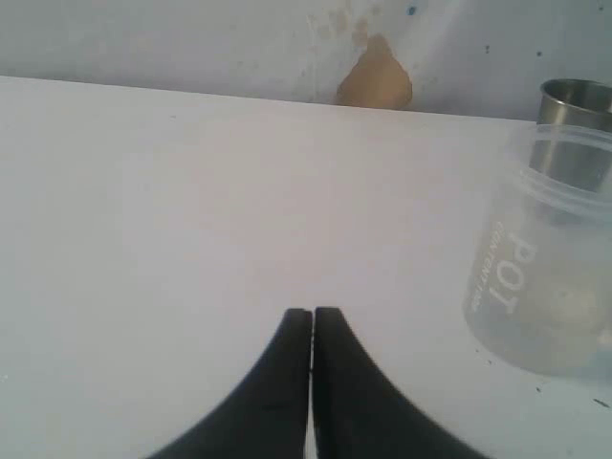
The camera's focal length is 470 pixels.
If I'm looking through this camera, how far away is the spot at pixel column 51, row 317?
(A) 28.1in
(B) 12.8in
=> B
If I'm looking through this camera, how far away is the spot at pixel column 300, row 242?
(A) 11.0in
(B) 7.5in
(C) 16.2in
=> C
If I'm looking through this camera, how far away is the spot at pixel column 209, row 222?
(A) 16.9in
(B) 24.0in
(C) 12.0in
=> A
